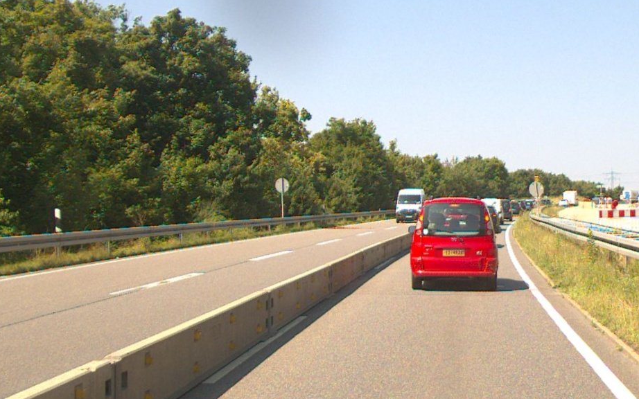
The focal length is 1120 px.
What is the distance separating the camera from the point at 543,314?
15993mm

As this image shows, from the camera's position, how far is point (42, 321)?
15.3 metres

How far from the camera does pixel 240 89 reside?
67440mm

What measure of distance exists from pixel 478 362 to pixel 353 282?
1159 cm

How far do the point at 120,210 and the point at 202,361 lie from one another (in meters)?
39.1

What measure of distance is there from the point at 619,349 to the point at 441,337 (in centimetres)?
226

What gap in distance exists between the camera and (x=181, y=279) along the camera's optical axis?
2386cm

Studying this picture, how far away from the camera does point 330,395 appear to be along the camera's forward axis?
921 centimetres

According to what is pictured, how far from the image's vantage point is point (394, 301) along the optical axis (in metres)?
18.2

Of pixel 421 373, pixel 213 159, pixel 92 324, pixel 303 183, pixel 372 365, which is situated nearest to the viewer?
pixel 421 373

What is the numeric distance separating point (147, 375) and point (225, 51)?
202 feet

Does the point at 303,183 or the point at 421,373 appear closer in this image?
the point at 421,373

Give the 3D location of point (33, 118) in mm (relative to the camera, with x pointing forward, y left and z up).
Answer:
(41600, 10090, 2753)

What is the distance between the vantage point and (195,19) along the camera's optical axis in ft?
223

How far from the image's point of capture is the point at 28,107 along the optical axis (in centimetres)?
3804

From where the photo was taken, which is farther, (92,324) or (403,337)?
(92,324)

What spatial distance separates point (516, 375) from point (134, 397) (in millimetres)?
3929

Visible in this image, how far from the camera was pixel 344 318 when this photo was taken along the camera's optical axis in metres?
15.3

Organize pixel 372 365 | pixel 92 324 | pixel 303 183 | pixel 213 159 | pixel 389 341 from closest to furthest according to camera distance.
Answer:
pixel 372 365
pixel 389 341
pixel 92 324
pixel 213 159
pixel 303 183

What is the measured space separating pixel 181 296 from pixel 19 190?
76.4ft

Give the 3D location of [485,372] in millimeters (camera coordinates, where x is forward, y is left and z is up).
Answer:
(10299, -1533, -1534)

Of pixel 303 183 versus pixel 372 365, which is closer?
pixel 372 365

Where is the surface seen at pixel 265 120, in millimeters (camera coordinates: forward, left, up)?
(67446, 3135, 4483)
